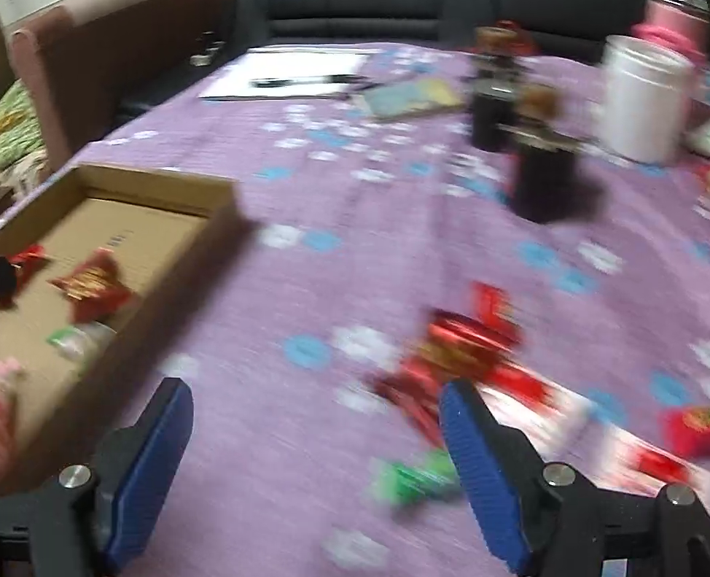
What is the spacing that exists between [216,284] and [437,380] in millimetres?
162

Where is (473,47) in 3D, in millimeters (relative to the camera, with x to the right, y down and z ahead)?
(379, -732, 1202)

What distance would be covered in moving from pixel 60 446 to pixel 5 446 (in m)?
0.04

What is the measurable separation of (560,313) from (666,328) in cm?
7.5

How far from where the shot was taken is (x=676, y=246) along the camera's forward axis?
259 millimetres

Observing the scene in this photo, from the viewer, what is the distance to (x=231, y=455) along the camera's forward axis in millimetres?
202

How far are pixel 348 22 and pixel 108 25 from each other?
804 millimetres

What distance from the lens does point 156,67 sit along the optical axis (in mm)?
1355

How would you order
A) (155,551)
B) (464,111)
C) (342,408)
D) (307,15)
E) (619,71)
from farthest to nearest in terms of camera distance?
1. (307,15)
2. (464,111)
3. (619,71)
4. (342,408)
5. (155,551)

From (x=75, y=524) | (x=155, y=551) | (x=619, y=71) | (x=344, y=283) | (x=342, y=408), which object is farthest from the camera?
(x=619, y=71)

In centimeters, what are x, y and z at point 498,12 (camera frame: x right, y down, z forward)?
(46.3, -83.7, 113.8)

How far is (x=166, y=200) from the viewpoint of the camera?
1.119ft

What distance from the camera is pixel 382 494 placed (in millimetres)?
186

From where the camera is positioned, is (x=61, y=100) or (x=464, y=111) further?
(x=61, y=100)

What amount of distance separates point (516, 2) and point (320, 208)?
4.088ft

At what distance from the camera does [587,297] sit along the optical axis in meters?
0.25

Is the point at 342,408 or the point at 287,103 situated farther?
the point at 287,103

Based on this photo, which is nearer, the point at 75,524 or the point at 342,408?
the point at 75,524

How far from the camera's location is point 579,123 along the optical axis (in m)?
0.41

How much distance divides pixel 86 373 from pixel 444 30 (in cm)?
139.5

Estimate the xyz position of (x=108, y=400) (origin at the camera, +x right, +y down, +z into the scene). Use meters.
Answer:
(-0.139, 0.066, 0.223)

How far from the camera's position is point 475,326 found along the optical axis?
22.5 cm

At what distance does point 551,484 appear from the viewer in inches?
2.94
